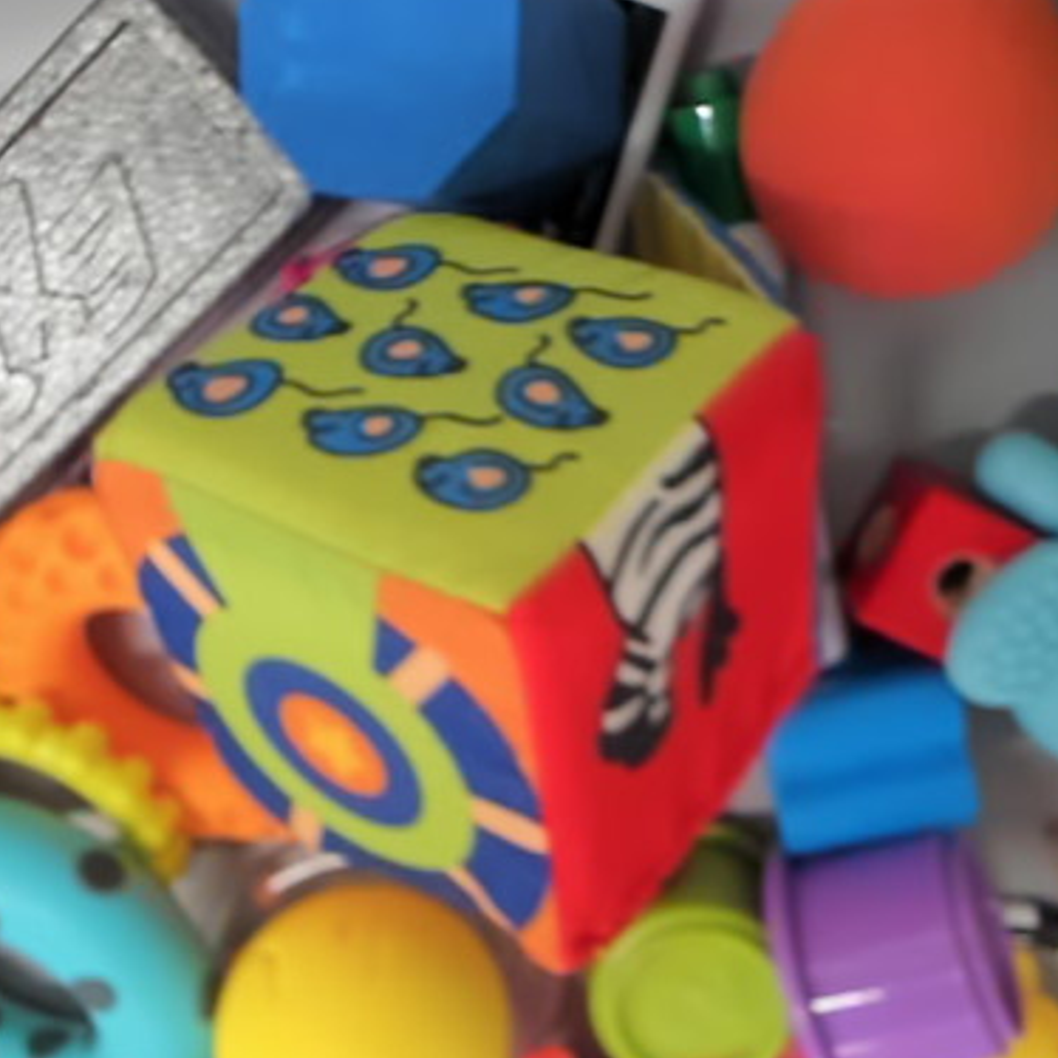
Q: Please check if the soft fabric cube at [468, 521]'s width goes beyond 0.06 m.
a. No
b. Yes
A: b.
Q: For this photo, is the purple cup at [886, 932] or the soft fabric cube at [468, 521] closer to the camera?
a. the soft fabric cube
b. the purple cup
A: a.
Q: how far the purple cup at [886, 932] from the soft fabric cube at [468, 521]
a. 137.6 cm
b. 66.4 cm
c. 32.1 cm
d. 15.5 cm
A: d.
